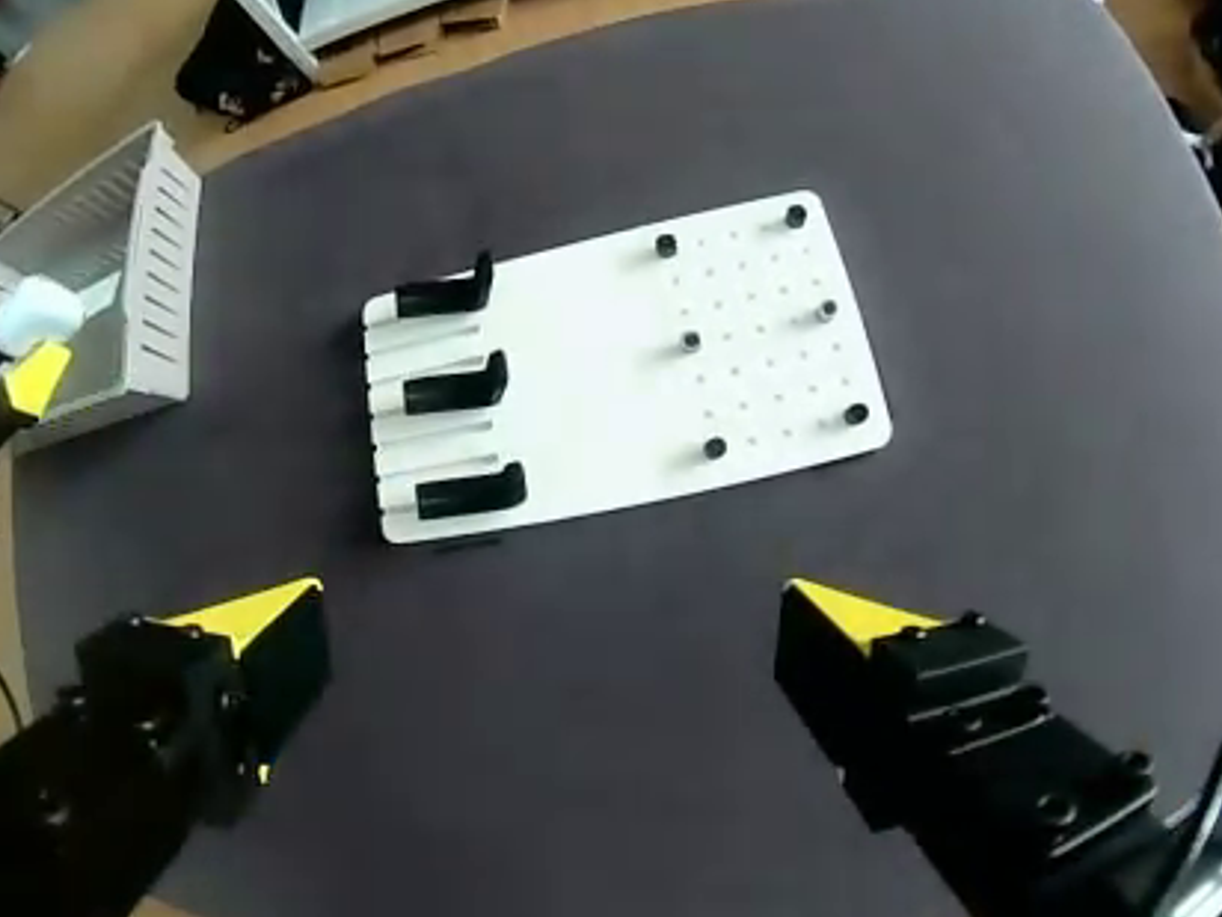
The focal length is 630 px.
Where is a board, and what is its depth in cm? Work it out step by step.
Location: (742, 321)
Opposite edges: (582, 242), (642, 502)
Apparent size = sqrt((642 - 582)^2 + (502 - 242)^2) = 267 px
Actual size ≈ 15.8 cm
Distance from the camera = focal length * actual size / apparent size = 630 * 15.8 / 267 = 37.3 cm
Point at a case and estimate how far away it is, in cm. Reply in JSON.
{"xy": [34, 310], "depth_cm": 21.6}
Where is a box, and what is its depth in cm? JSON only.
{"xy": [134, 274], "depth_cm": 37.4}
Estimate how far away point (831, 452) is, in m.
0.316
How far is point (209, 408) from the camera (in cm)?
41.9
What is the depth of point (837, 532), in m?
0.310
